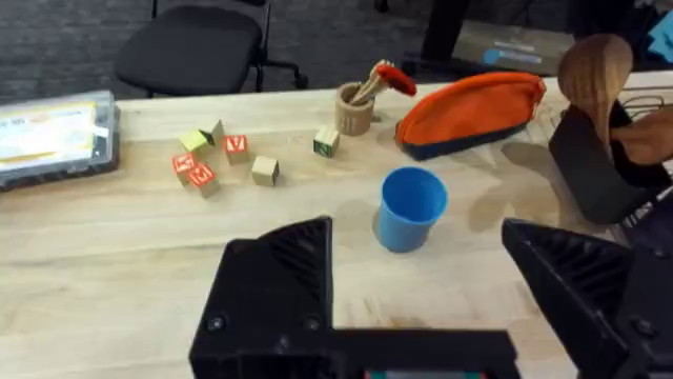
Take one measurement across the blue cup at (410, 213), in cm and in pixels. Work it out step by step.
Actual size ≈ 11.1 cm
Edges: (403, 252), (419, 168)
Size in the image = √((419 − 403)² + (252 − 168)²) = 86 px
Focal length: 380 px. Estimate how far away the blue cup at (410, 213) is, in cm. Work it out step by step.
Distance from the camera = focal length × actual size / size in the image = 380 × 11.1 / 86 = 49.0 cm
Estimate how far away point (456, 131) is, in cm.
56.8
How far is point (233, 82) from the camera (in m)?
1.241
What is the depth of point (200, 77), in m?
1.242
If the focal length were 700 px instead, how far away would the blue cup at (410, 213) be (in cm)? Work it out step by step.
Distance from the camera = focal length × actual size / size in the image = 700 × 11.1 / 86 = 90.3 cm
